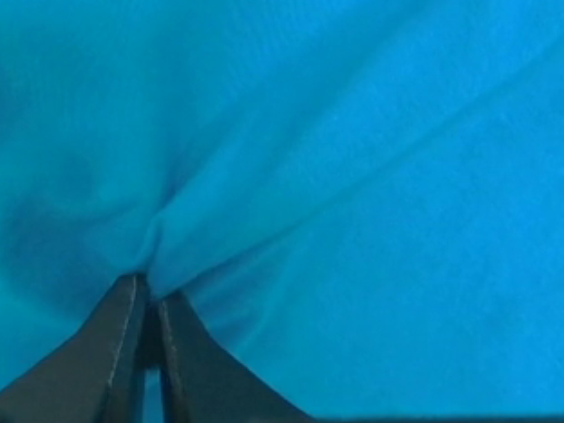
How far is point (425, 190) from me, looking through this camera (inches)? Use a full sentence.
The z-distance from the camera to point (425, 190) is 6.4 inches.
What's the distance between point (425, 190) and point (541, 165) (inches)? Use a full sentence.
Taking depth into account, point (425, 190) and point (541, 165) are 1.0 inches apart.
What's the z-distance of point (284, 380) from the camera (inches)? Use a full sentence.
Seen from the camera, point (284, 380) lies at a depth of 6.7 inches.
Find the depth of point (223, 165). Measure in inches. Use a full sentence.
From the lens, point (223, 165) is about 5.8 inches away.
